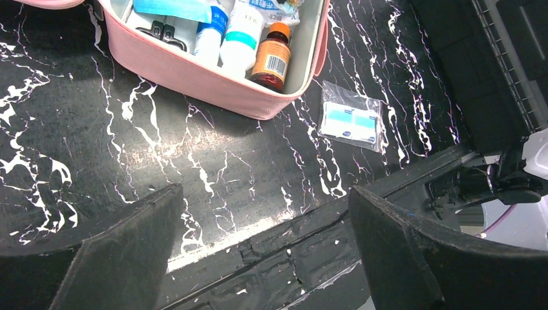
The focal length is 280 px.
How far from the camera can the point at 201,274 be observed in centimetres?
31.4

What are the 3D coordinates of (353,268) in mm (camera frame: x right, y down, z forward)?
(120, 158, 396)

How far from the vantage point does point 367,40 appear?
50.5 cm

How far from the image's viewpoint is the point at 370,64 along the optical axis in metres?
0.50

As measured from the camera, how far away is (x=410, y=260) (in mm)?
86

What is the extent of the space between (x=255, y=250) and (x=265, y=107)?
0.18 metres

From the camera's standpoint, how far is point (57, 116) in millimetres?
280

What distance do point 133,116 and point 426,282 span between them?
0.32m

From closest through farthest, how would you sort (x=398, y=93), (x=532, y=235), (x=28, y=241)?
1. (x=28, y=241)
2. (x=398, y=93)
3. (x=532, y=235)

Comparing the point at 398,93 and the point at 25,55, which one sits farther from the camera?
the point at 398,93

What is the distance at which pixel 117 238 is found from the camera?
86 mm

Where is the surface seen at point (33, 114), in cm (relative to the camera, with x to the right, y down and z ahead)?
(-23.2, -4.3, 27.2)

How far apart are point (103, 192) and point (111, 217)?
0.22 m

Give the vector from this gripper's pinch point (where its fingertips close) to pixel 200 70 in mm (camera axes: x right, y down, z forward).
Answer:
(-67, -105, 131)

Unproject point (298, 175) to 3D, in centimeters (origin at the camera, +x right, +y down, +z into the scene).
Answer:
(4.2, 2.5, 38.9)

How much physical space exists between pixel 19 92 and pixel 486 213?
76.5 centimetres

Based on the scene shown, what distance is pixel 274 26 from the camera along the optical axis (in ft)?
1.22

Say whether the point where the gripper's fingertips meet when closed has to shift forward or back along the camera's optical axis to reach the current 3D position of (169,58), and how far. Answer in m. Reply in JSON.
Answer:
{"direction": "forward", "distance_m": 0.122}

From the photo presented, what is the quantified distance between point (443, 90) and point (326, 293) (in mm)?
481

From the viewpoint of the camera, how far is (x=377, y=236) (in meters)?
0.11

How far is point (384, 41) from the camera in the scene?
0.53 meters

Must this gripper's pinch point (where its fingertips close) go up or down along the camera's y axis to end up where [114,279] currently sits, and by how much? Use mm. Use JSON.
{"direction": "down", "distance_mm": 19}

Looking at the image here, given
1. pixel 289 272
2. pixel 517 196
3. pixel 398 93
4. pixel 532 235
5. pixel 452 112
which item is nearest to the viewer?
pixel 289 272

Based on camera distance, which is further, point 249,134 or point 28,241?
point 249,134

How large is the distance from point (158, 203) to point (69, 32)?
0.29m

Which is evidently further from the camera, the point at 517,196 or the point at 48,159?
the point at 517,196

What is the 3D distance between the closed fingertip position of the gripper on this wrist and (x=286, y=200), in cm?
22.9
